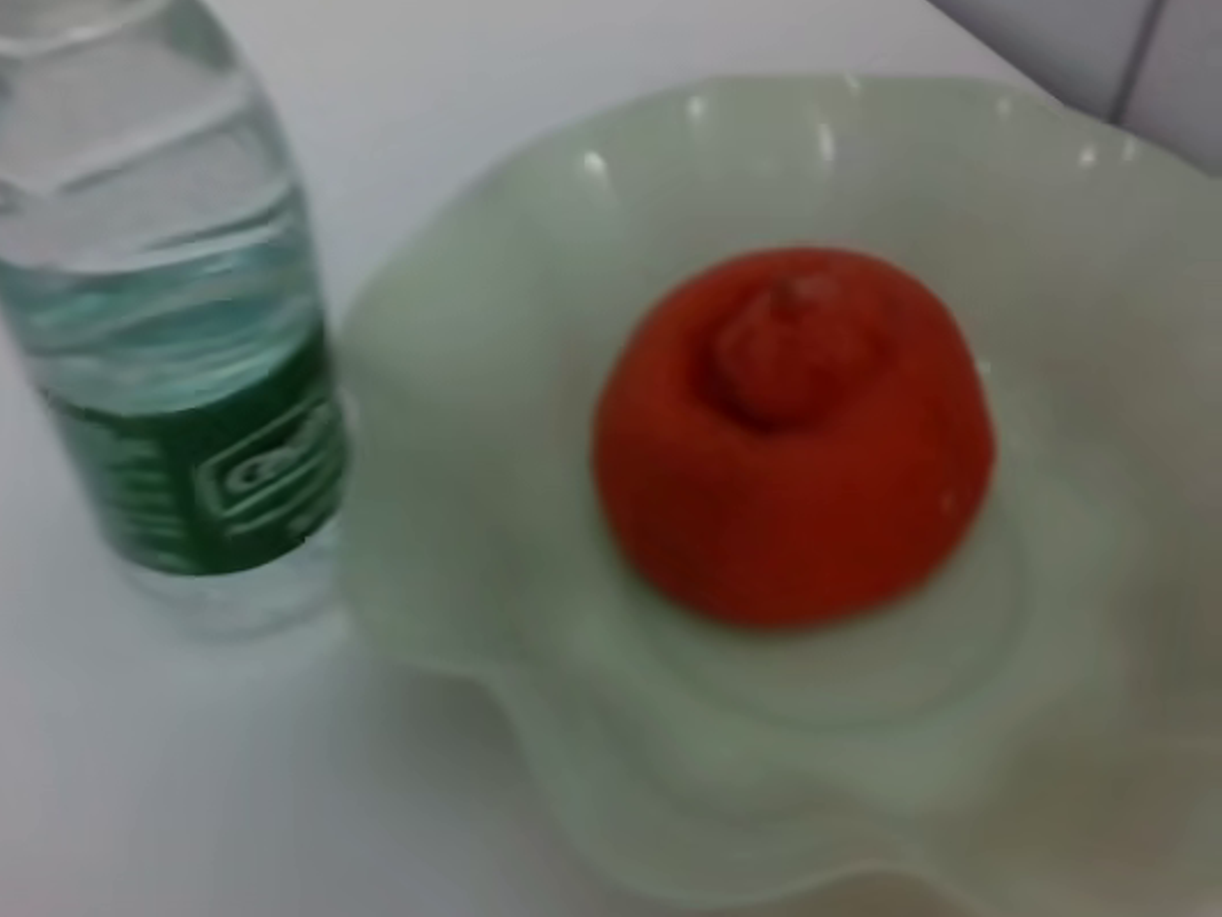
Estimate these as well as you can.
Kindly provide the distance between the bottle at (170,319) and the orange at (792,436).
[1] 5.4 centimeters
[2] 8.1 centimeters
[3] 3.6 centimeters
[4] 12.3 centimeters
[4]
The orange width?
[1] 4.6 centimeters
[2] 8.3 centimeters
[2]
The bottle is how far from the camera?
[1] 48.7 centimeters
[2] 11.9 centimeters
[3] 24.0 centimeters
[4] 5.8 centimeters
[3]
